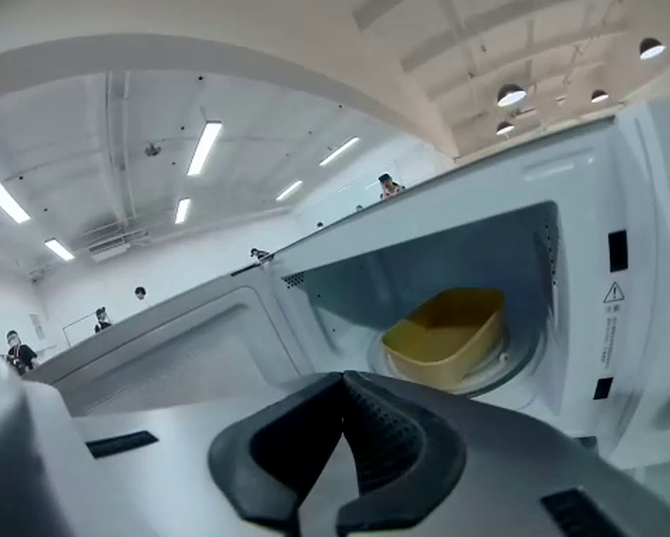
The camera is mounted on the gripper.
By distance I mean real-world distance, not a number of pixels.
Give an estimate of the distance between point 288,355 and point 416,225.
241 millimetres.
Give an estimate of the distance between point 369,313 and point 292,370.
181 millimetres.
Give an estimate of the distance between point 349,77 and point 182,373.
2271 millimetres.
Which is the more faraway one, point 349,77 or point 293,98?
Point 293,98.
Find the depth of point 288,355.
282 millimetres.
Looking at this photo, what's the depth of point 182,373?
205 millimetres.
